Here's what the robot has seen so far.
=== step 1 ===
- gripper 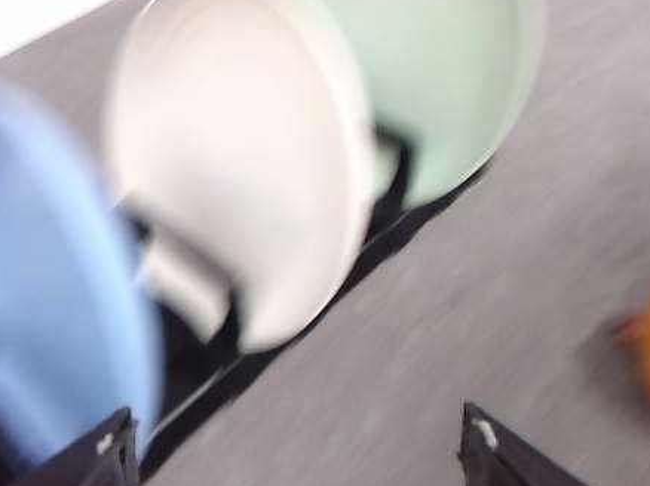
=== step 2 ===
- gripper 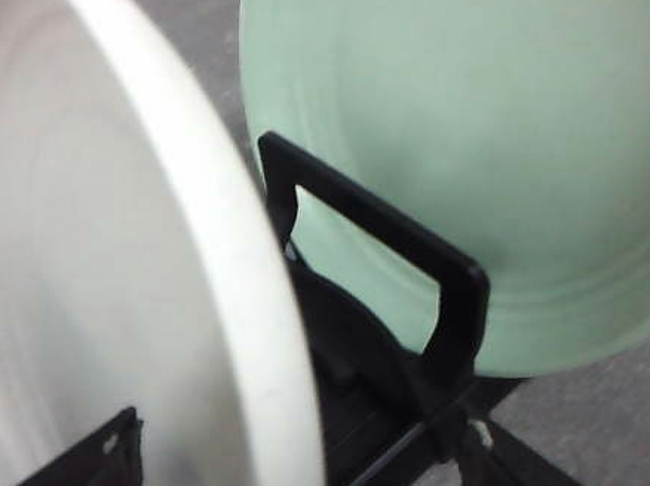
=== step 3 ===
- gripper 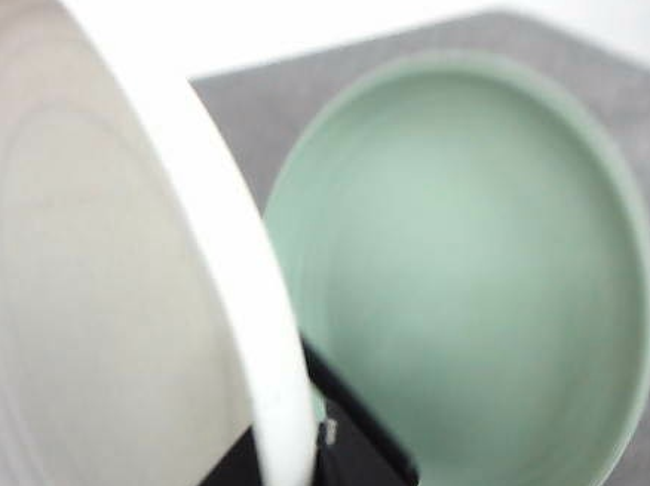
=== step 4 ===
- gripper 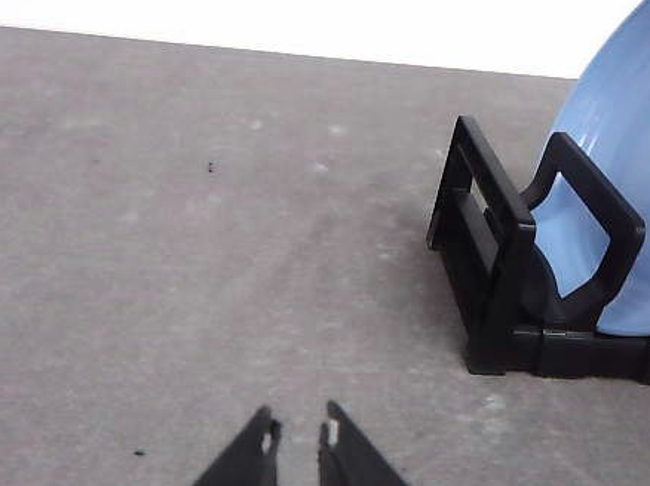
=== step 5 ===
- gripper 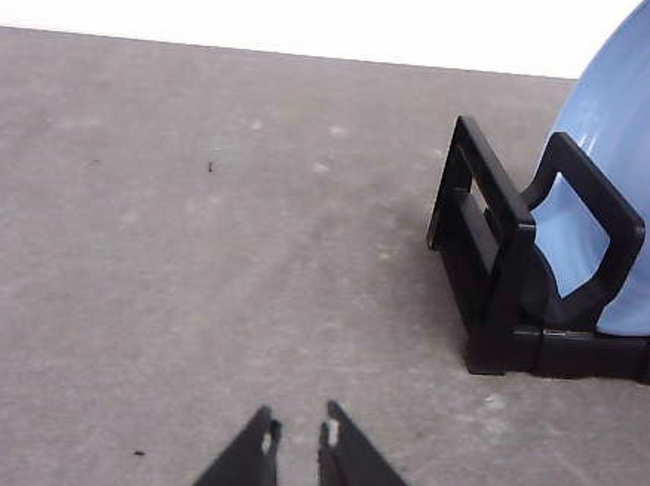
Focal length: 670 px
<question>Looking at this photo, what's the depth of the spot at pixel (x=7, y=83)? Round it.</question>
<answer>About 55 cm.</answer>
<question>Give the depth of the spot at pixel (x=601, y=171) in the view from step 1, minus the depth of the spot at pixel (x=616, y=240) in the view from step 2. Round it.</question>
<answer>30 cm.</answer>
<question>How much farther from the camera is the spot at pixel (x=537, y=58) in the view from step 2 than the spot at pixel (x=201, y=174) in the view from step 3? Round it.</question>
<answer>14 cm.</answer>
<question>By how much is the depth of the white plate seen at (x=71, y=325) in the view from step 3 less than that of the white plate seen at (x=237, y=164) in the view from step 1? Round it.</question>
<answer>21 cm.</answer>
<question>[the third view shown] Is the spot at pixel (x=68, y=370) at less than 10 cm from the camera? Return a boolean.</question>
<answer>False</answer>
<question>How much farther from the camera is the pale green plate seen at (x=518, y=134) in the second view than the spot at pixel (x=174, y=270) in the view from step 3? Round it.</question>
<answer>9 cm.</answer>
